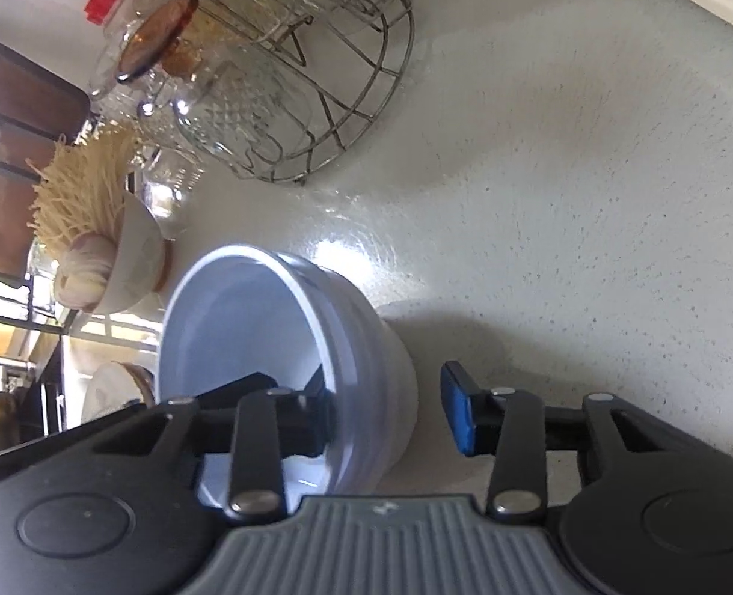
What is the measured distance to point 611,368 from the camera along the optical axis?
154 mm

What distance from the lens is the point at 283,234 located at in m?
0.284

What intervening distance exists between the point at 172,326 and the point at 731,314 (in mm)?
225

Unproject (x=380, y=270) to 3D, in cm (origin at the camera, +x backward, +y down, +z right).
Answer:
(-23.1, -1.4, 0.7)

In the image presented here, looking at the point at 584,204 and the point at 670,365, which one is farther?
the point at 584,204

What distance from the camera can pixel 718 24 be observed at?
130mm

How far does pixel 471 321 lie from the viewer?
19.6 centimetres

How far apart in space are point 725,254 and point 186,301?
21.8cm

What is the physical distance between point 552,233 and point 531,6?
0.136 metres

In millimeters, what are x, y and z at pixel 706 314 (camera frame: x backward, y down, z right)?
(-133, 9, 128)

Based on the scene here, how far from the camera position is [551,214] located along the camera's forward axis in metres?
0.179

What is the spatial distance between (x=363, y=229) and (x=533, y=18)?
0.502 feet

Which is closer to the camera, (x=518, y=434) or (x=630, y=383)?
(x=518, y=434)

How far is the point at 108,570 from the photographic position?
40mm

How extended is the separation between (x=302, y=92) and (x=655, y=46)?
8.04 inches

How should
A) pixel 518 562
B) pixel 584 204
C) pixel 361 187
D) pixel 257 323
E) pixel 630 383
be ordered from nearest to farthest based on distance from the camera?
1. pixel 518 562
2. pixel 630 383
3. pixel 584 204
4. pixel 257 323
5. pixel 361 187

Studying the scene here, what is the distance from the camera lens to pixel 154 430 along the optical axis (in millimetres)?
83

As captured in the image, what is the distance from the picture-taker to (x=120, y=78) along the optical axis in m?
0.180

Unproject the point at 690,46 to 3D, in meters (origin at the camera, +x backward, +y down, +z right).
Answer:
(-0.141, -0.114, 0.149)

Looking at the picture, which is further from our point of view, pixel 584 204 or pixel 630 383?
pixel 584 204

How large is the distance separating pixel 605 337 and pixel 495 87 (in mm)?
136

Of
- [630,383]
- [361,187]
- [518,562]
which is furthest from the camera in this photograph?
[361,187]

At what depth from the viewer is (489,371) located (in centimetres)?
18.6
